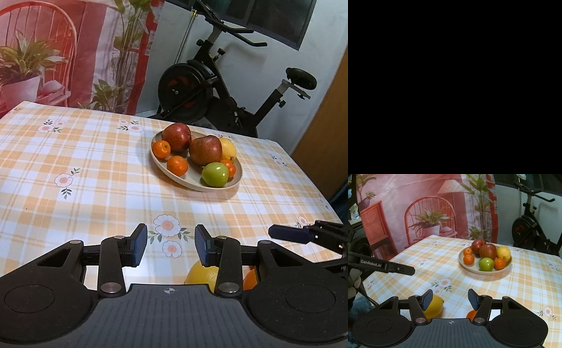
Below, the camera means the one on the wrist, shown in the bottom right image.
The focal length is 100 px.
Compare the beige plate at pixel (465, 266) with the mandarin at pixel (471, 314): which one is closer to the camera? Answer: the mandarin
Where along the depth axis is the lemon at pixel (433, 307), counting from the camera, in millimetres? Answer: 188 millimetres
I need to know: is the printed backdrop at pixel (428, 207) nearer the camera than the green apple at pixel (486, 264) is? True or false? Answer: false
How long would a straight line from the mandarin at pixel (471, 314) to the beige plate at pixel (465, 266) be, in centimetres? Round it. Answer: 18 centimetres
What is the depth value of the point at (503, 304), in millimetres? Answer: 72 millimetres
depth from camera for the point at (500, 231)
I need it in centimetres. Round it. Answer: 132 centimetres
